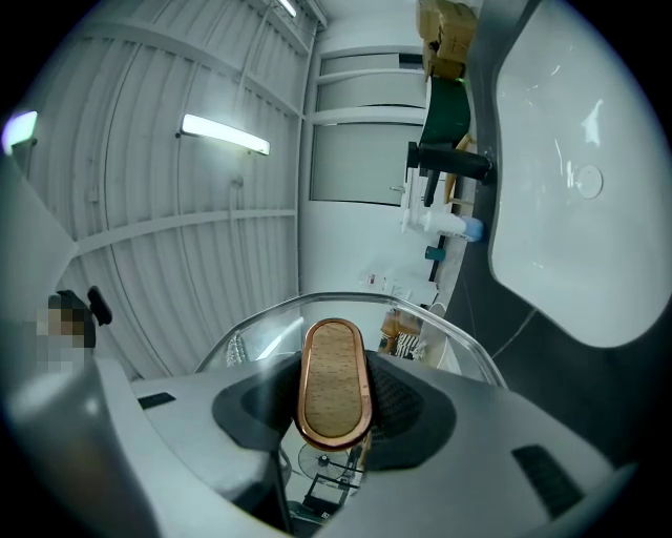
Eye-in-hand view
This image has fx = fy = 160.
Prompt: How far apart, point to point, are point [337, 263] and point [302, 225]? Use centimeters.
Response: about 103.8 centimeters

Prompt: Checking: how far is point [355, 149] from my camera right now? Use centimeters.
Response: about 232.8 centimeters

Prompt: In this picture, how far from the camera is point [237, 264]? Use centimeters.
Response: about 201.5 centimeters

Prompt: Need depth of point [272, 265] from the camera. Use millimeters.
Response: about 2763 millimeters

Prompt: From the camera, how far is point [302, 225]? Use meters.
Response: about 3.050 meters

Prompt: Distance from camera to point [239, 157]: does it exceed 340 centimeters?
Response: no

